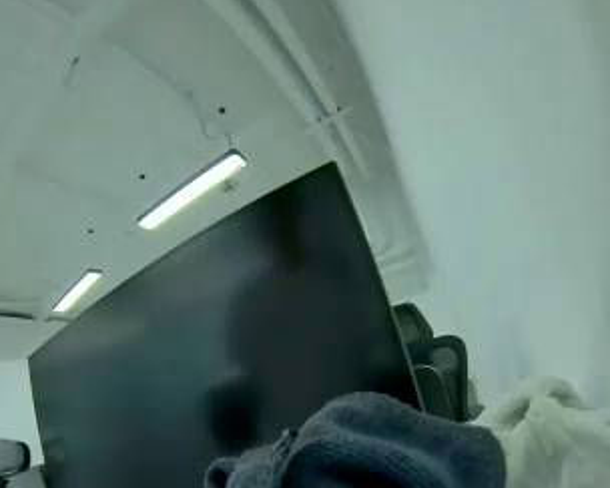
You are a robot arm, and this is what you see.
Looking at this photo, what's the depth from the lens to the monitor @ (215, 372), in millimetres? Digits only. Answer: 262
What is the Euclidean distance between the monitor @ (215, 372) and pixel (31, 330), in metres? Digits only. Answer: 5.696
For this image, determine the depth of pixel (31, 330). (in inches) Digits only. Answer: 150.3
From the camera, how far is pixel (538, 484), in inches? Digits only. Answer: 8.0
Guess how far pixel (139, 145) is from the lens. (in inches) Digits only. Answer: 108.8
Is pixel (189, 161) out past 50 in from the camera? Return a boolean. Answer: true
